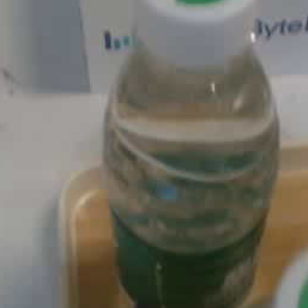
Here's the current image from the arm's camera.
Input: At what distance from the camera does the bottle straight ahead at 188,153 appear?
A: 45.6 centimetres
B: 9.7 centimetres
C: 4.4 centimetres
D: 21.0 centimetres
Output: D
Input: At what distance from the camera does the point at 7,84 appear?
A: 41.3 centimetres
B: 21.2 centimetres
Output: A
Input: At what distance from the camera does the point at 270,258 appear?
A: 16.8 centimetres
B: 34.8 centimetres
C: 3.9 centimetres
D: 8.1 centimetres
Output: B
